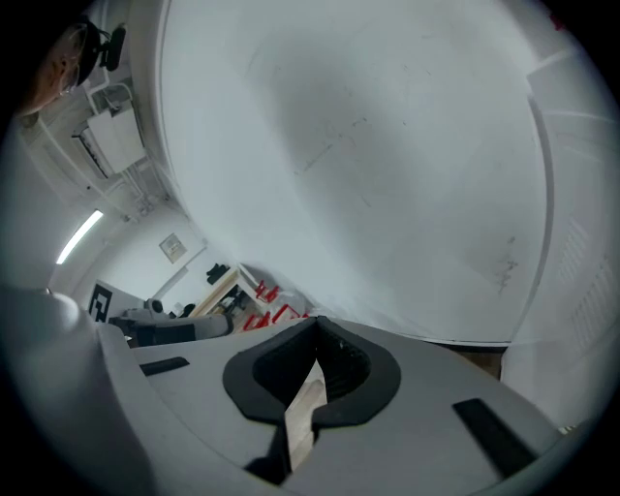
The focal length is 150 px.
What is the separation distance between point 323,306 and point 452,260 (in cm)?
77.7

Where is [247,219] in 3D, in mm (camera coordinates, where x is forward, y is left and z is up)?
(754, 375, 137)

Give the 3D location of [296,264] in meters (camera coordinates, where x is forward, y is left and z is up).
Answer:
(0.729, 0.097, -0.103)

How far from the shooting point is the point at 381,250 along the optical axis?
1.198ft

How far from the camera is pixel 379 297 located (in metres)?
0.494

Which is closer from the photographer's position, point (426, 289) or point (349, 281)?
point (426, 289)

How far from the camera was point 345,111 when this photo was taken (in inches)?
8.15

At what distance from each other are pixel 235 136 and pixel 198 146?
0.488 m

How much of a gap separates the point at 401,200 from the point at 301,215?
29.9 centimetres

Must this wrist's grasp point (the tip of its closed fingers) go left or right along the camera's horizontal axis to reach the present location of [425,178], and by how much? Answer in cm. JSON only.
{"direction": "right", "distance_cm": 19.5}

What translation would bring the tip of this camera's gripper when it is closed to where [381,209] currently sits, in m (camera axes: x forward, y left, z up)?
(0.191, -0.147, 0.128)

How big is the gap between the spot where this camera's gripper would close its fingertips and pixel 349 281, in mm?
462

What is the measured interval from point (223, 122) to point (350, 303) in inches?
35.44

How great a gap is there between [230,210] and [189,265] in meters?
2.978

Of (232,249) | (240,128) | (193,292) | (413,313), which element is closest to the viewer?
(240,128)

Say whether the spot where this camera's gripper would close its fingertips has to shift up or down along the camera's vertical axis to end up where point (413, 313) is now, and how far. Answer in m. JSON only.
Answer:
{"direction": "down", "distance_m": 0.188}

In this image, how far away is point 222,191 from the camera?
745 mm

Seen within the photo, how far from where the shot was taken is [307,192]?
0.388 m

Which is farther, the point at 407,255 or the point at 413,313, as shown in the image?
the point at 413,313

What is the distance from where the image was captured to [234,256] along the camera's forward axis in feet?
5.533

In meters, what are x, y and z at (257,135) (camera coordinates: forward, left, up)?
(0.345, 0.167, 0.311)

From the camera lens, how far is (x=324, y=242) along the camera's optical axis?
488mm

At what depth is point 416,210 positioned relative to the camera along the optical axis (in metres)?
0.252

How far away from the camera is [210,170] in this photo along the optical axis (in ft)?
2.220

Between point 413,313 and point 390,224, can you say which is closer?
point 390,224

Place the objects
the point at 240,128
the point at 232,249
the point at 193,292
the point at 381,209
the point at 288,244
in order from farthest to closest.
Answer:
the point at 193,292 > the point at 232,249 > the point at 288,244 > the point at 240,128 > the point at 381,209

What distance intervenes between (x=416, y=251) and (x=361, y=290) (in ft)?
0.919
